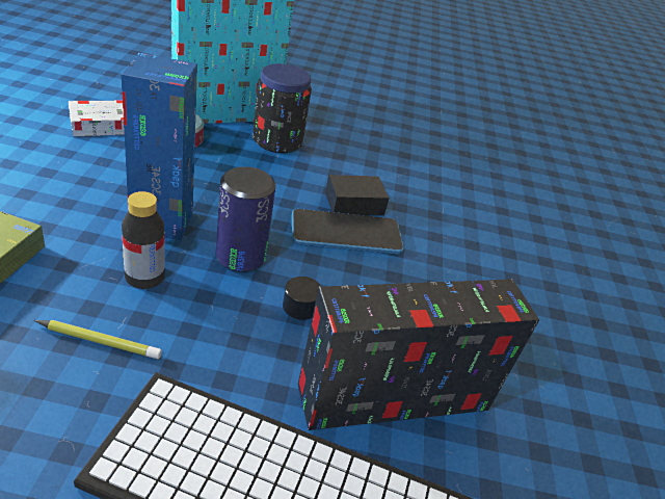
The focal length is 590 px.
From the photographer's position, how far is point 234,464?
53.8cm

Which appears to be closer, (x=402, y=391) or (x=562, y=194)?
(x=402, y=391)

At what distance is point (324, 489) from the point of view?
53.5cm

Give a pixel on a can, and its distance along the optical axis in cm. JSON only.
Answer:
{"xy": [244, 217], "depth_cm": 70.2}

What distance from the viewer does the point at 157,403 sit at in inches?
22.54

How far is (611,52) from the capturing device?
1.786 m

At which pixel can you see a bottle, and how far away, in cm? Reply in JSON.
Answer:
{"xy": [142, 242], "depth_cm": 66.4}

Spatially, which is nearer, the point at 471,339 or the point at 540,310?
the point at 471,339

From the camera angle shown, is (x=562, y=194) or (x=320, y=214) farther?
(x=562, y=194)

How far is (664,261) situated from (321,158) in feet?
1.913

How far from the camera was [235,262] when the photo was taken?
29.38 inches

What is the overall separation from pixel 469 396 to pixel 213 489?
0.911 feet

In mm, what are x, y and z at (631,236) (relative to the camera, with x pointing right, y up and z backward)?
(502, 22, -994)

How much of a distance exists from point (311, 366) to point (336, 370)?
0.151 ft

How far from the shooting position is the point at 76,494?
0.510 m

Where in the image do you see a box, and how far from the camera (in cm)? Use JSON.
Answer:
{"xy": [97, 117], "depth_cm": 93.4}

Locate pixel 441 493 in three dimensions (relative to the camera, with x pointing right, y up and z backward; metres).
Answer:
(0.101, -0.227, -0.552)

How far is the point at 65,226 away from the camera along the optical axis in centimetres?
77.0

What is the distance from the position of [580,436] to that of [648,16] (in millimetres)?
2124

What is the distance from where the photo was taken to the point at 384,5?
1.751m
